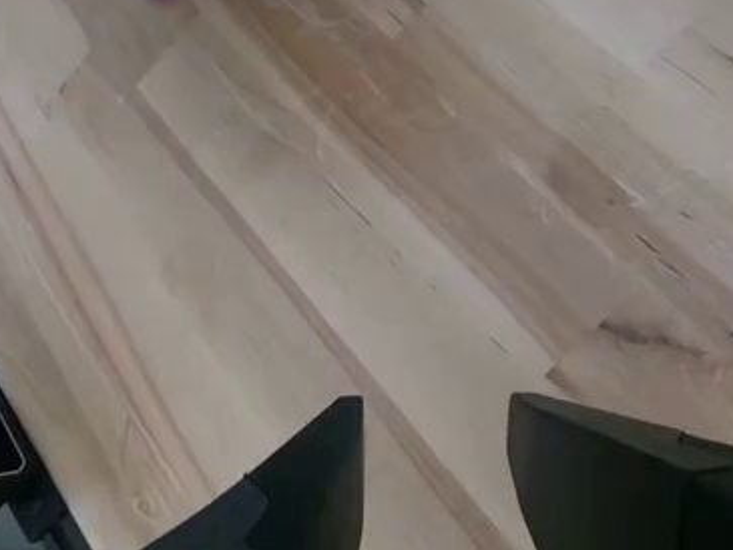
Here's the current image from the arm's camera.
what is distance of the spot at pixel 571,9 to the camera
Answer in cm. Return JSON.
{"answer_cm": 22.1}
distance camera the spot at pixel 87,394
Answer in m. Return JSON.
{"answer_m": 0.277}
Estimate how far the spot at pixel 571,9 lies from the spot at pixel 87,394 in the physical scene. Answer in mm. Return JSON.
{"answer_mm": 242}
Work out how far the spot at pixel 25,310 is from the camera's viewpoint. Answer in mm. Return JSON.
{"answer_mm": 297}
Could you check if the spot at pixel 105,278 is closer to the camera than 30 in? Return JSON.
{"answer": true}
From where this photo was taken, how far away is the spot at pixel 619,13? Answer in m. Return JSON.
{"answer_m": 0.215}
